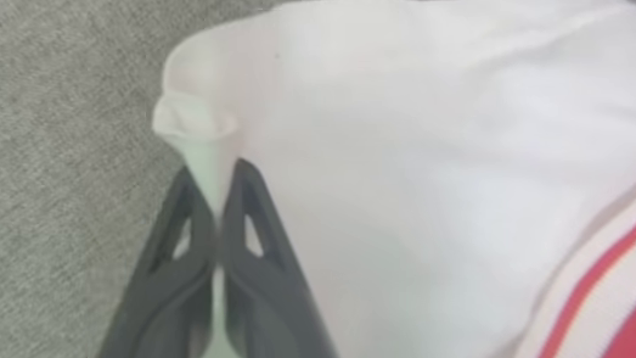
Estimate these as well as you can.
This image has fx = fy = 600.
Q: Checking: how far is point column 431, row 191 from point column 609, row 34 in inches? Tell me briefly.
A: It's about 2.3 inches.
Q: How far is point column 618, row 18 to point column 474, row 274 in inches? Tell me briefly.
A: Roughly 2.8 inches.
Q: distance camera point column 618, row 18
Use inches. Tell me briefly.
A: 5.9 inches from the camera.
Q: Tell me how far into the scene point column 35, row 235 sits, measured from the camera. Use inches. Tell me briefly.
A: About 5.5 inches.
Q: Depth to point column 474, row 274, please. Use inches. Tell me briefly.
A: It's roughly 5.7 inches from the lens.
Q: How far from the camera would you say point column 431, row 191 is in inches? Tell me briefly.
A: Estimated at 5.7 inches.
